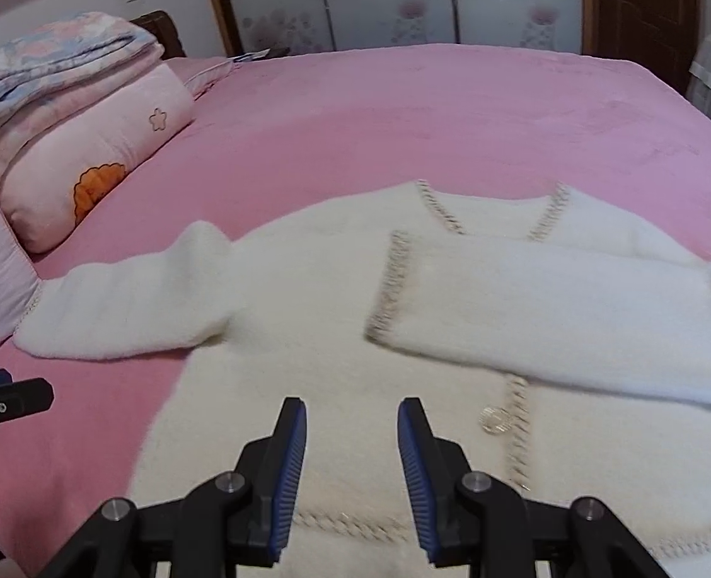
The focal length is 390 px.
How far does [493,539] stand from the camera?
0.059 meters

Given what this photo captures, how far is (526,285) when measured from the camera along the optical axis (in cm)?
35.4

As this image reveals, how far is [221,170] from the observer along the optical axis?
668 mm

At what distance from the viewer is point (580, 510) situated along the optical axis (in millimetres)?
63

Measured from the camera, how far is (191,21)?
166.7 cm

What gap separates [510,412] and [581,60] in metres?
1.365

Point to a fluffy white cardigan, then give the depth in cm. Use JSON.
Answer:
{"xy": [350, 328], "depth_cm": 34.7}

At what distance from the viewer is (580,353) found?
0.951 ft

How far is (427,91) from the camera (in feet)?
2.707

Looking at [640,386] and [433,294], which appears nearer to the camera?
[640,386]

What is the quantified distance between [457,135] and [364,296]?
1.334 ft

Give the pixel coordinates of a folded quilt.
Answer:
(61, 55)

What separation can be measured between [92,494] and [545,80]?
1.214m

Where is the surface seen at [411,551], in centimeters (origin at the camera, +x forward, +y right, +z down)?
(20.4, 3.6, 16.6)

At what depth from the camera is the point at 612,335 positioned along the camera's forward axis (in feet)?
0.970

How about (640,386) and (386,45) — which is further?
(386,45)

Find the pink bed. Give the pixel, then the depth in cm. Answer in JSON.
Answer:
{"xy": [476, 127], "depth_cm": 64.0}

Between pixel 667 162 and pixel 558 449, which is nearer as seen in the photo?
pixel 558 449

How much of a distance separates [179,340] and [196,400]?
0.075 meters

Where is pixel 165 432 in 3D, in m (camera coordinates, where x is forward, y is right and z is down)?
(0.290, -0.165, 0.123)
